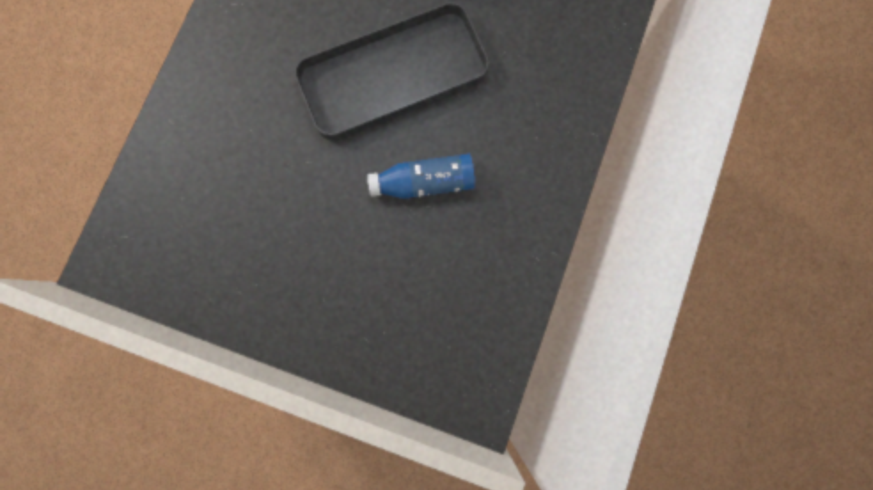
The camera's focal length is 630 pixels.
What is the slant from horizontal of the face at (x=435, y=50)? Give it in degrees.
0
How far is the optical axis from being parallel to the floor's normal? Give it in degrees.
5
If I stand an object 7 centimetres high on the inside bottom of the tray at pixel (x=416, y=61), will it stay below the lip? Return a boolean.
false
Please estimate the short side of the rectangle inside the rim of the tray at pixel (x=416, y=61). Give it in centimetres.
11
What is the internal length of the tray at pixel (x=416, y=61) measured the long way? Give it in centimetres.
25
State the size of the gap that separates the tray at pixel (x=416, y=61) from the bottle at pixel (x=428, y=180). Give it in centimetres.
7
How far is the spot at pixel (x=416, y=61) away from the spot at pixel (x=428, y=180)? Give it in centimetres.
19
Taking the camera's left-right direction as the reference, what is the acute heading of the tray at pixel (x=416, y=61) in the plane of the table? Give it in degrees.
23
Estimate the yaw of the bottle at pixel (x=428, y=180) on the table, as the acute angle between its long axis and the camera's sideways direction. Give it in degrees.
8
